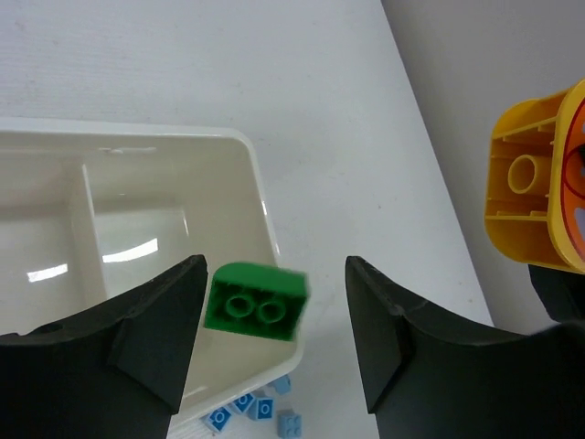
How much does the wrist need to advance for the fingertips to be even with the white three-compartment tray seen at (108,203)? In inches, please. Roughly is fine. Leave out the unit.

3

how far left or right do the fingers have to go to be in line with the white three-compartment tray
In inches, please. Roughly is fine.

left 5

